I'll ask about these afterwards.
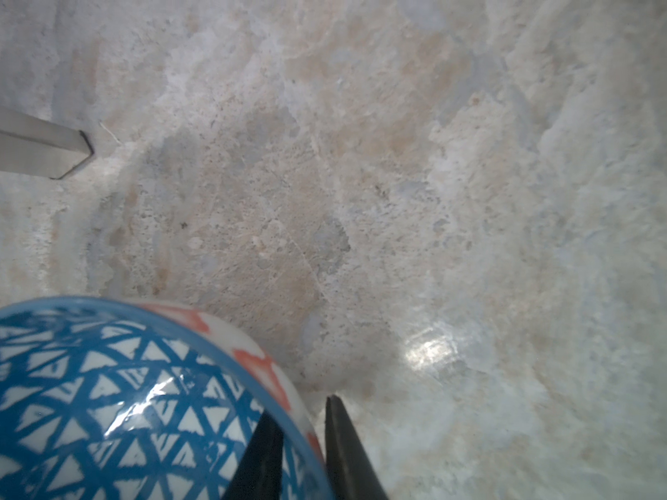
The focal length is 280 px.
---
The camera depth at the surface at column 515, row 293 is eleven centimetres.
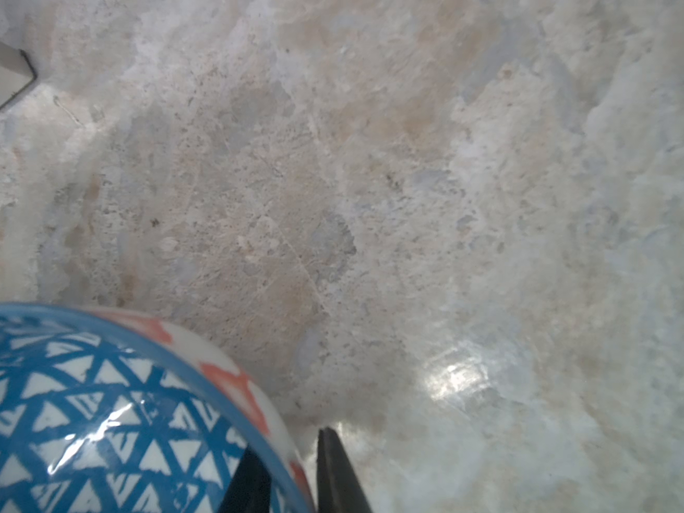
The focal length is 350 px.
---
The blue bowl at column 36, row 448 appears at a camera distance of ten centimetres.
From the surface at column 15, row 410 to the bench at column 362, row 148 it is twelve centimetres.
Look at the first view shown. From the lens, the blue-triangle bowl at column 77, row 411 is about nine centimetres away.
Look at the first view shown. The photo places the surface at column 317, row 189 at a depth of eleven centimetres.
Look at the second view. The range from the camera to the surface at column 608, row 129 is eleven centimetres.
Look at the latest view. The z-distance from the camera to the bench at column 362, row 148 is eleven centimetres.
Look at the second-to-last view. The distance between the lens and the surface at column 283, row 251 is eleven centimetres.
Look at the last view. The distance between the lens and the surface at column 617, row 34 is ten centimetres.
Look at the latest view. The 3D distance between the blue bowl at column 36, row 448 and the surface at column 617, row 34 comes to twenty centimetres.
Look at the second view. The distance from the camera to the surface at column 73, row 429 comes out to ten centimetres.
